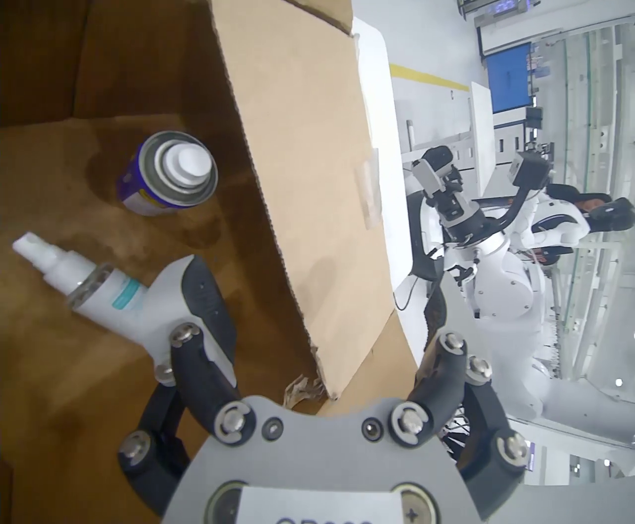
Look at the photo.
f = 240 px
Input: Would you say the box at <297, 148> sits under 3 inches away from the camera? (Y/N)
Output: N
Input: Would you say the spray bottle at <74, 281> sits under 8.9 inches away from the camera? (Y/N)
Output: Y
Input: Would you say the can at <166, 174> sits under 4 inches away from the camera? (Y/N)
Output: N
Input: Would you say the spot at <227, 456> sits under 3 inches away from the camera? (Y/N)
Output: Y
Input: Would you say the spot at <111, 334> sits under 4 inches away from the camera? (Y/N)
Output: N
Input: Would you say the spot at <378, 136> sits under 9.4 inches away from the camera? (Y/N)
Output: N
